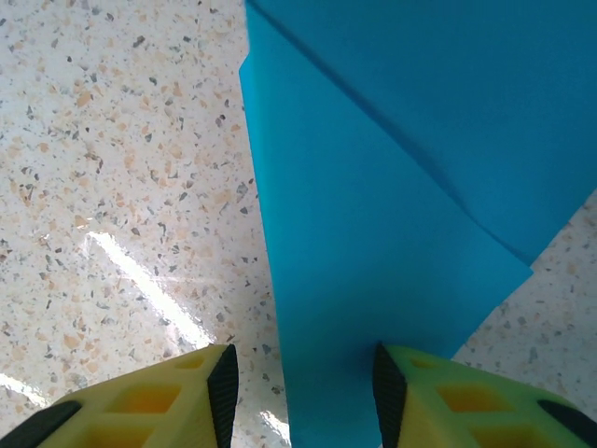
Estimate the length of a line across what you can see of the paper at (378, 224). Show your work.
Physical size ≈ 8.0 cm
Edge pixels: (263, 224), (562, 224)
Apparent size = 562 − 263 = 299 px
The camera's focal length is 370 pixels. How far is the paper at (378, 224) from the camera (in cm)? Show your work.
Distance from the camera = focal length × physical size / apparent size = 370 × 8.0 / 299 = 9.9 cm
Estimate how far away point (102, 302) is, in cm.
11.3
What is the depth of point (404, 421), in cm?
6.9
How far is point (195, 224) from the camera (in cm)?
10.9
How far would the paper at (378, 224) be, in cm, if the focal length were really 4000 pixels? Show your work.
Distance from the camera = focal length × physical size / apparent size = 4000 × 8.0 / 299 = 107.0 cm
